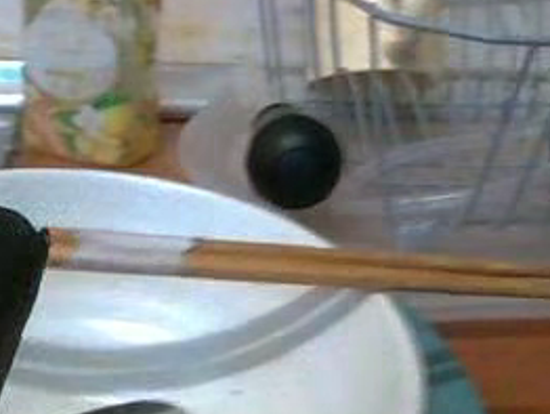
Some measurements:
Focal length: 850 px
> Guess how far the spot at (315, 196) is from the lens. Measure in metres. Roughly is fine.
0.39 m
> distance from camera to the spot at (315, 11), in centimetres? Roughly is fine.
52 cm
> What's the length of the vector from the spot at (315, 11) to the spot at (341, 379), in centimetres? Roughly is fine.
34 cm
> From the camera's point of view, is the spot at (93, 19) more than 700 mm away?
no
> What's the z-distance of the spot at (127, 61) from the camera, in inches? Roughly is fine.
18 in
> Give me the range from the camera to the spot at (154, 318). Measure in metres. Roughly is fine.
0.27 m
